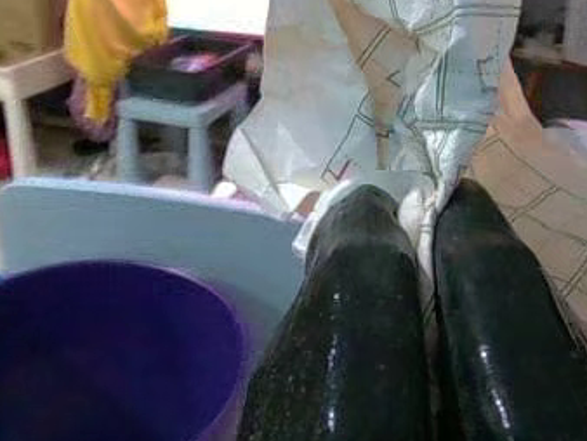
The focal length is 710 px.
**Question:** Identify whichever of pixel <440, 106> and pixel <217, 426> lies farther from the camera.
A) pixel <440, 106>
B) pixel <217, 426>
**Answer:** B

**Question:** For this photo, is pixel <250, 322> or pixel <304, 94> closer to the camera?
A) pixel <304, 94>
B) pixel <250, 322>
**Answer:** A

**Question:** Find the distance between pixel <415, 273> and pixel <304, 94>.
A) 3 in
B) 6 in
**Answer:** A

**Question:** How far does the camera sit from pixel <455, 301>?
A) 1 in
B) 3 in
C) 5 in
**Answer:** B

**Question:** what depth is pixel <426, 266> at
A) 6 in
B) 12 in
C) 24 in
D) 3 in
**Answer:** D

